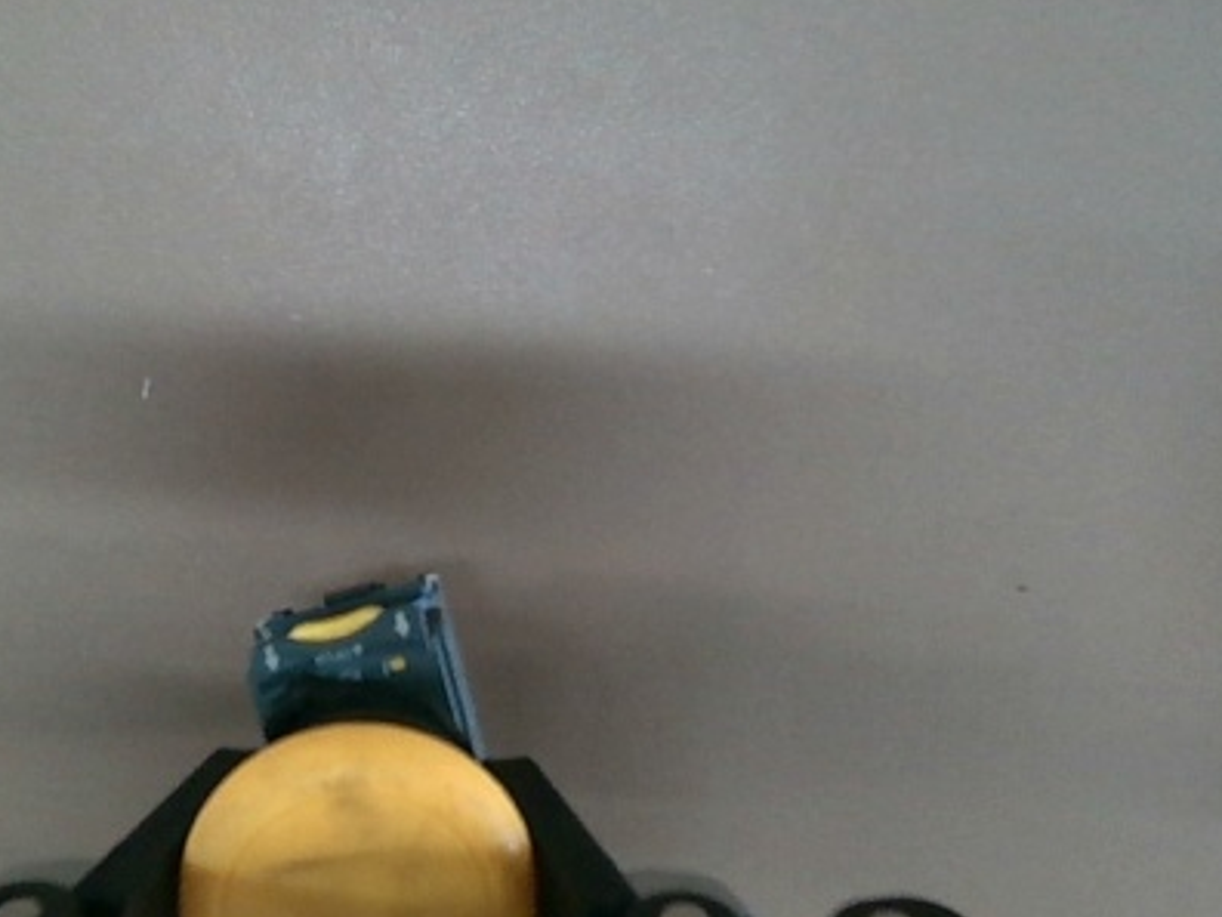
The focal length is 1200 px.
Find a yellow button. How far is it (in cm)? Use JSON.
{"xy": [362, 869], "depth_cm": 12.6}
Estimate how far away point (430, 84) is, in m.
0.218
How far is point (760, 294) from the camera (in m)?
0.223
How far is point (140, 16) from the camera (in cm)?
21.6
